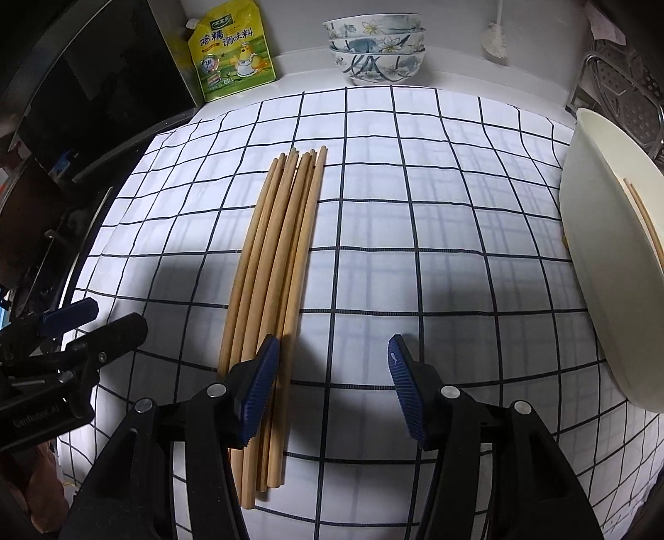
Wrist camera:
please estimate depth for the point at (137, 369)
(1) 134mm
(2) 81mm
(1) 134mm
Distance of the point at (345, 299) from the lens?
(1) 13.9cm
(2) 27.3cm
(1) 13.9cm
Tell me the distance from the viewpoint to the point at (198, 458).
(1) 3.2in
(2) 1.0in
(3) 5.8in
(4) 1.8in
(4) 1.8in
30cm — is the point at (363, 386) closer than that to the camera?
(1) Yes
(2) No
(1) Yes
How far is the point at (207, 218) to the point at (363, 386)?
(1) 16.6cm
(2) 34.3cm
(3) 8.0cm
(1) 16.6cm
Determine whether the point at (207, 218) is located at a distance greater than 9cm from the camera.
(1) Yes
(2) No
(1) Yes
